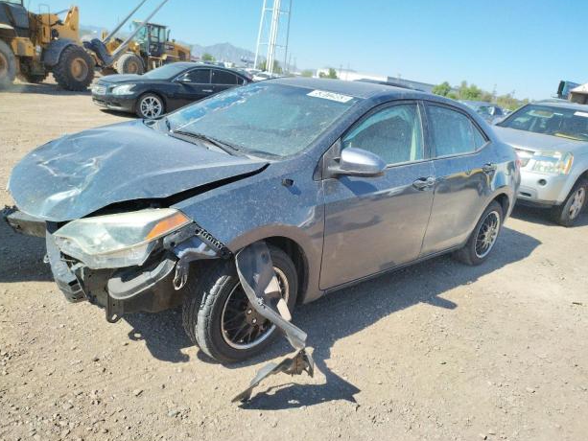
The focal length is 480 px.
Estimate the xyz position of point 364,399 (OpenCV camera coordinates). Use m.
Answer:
(0.42, 1.08, 2.91)

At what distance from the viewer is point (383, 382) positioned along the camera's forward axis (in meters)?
3.09

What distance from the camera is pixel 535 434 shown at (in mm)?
2872

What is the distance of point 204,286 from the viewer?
270 centimetres

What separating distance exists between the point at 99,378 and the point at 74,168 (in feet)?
4.13

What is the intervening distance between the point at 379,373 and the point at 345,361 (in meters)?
0.23

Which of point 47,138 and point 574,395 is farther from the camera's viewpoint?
point 47,138

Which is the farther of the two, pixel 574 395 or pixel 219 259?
pixel 574 395

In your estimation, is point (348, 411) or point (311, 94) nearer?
point (348, 411)

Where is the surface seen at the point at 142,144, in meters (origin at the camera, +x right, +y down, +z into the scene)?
(-0.99, -0.50, 3.18)

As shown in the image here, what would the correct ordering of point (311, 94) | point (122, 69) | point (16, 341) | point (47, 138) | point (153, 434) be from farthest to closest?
point (122, 69) > point (47, 138) > point (311, 94) > point (16, 341) > point (153, 434)

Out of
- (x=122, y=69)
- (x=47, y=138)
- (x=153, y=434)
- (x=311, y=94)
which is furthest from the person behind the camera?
(x=122, y=69)

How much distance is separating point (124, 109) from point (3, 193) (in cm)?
707

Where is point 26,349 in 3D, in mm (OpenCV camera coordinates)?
(-1572, 758, 2855)

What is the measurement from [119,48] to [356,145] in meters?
19.5

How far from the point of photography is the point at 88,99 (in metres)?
15.6

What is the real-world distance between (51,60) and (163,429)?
16938mm

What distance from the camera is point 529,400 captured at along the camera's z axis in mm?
3172

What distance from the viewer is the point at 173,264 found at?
2.46 meters

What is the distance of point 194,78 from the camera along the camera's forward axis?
40.8 ft

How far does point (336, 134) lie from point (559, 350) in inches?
99.1

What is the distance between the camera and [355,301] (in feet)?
13.2

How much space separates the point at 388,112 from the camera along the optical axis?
3.69m
